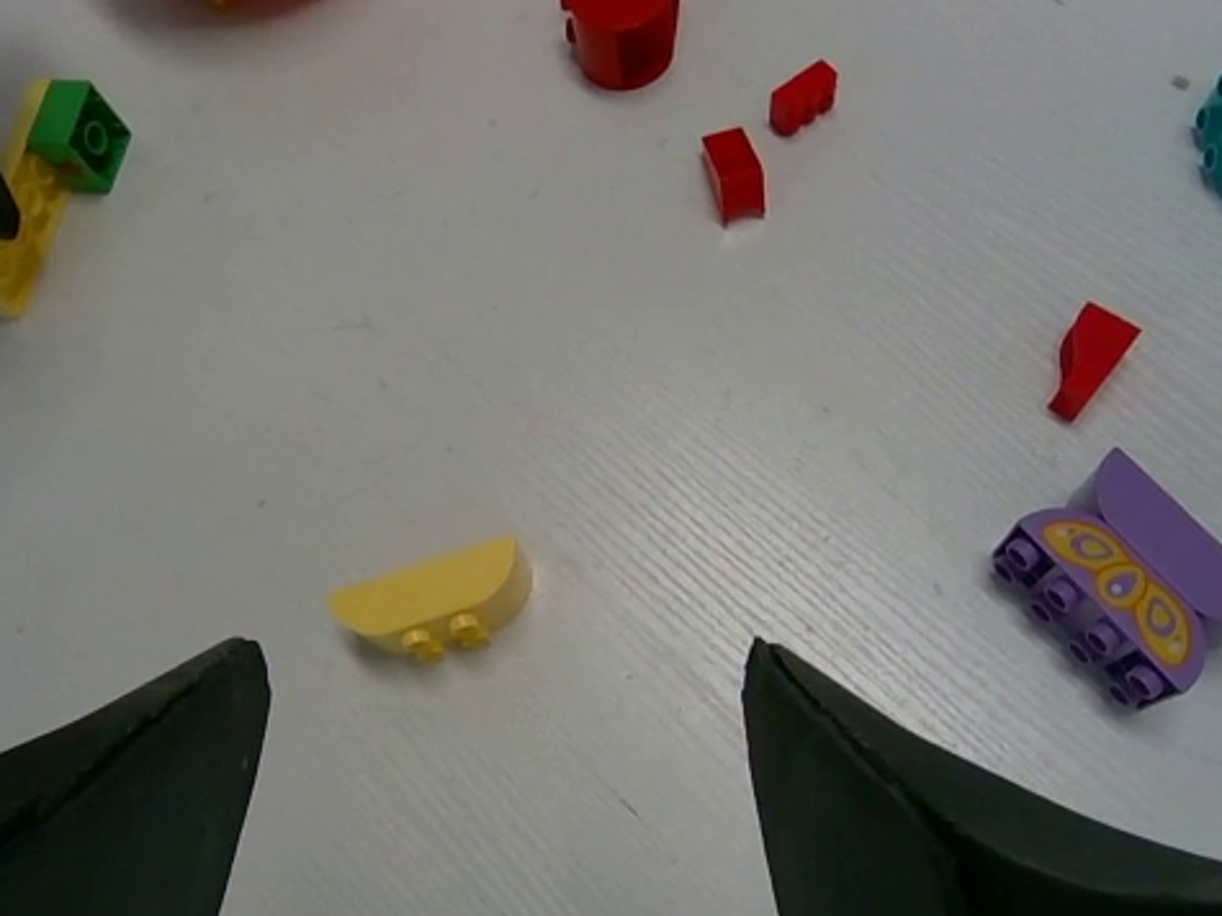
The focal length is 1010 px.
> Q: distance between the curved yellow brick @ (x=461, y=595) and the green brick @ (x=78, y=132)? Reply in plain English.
Around 10.5 inches.
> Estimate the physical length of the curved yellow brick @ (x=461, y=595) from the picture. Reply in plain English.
Approximately 2.3 inches.
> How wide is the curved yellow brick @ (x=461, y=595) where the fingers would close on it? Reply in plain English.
Maybe 1.1 inches.
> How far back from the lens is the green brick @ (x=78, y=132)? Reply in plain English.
Estimated at 16.2 inches.
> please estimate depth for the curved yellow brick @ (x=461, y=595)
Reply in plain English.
It's 12.4 inches away.
